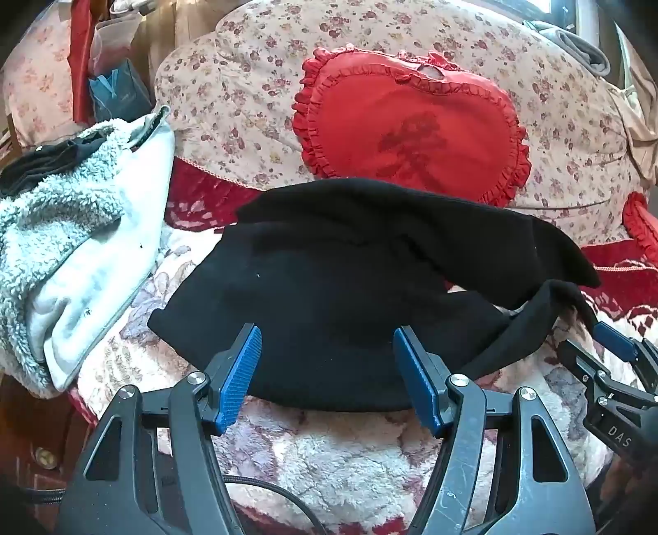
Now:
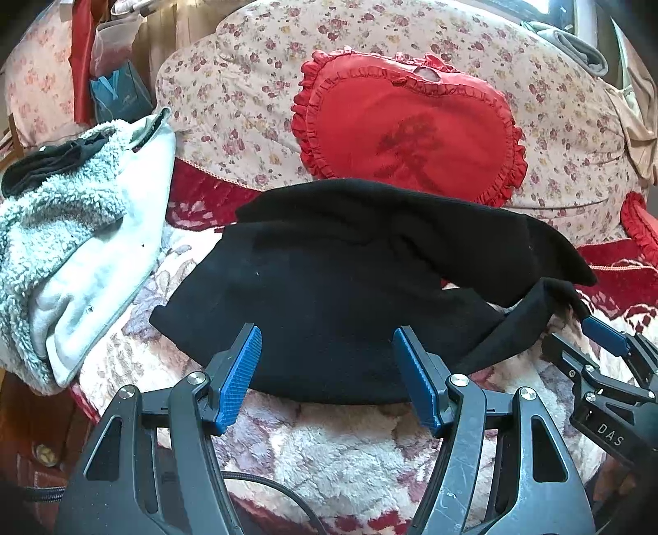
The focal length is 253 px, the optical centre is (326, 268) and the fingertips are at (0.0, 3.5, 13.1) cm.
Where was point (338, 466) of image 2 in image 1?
[343, 474]
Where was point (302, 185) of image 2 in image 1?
[302, 185]
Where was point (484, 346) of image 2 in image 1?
[490, 350]
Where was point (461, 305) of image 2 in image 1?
[466, 308]
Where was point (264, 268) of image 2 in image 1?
[264, 270]
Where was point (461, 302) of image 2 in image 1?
[466, 305]
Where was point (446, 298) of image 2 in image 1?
[450, 302]
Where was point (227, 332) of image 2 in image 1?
[227, 334]
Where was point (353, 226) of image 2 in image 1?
[354, 228]
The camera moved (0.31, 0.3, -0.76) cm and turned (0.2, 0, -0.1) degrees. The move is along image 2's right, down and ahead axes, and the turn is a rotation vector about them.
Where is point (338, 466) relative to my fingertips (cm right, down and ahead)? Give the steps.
Match in image 1: (343, 474)
Lens distortion: too large to triangulate
Depth by eye ≈ 16.0 cm
Right of the camera ≈ 1.0 cm
Down from the camera ≈ 16.2 cm
Offset = (right, down, depth) - fingertips = (1.0, 16.2, 16.0) - (0.0, 3.5, 13.1) = (1.0, 12.7, 2.9) cm
Is that point where the fingertips would close? no
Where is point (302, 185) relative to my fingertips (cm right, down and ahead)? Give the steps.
Match in image 1: (302, 185)
Lens distortion: small
With the camera's turn undone = (302, 185) rotated by (-0.2, 0, 0.1) degrees = (302, 186)
Parallax in y = 186 - 185 = 1 px, too small to triangulate
Depth by eye ≈ 29.0 cm
Right of the camera ≈ -2.9 cm
Down from the camera ≈ -9.9 cm
Offset = (right, down, depth) - fingertips = (-2.9, -9.9, 29.0) - (0.0, 3.5, 13.1) = (-2.9, -13.4, 15.9) cm
Is that point where the fingertips would close? no
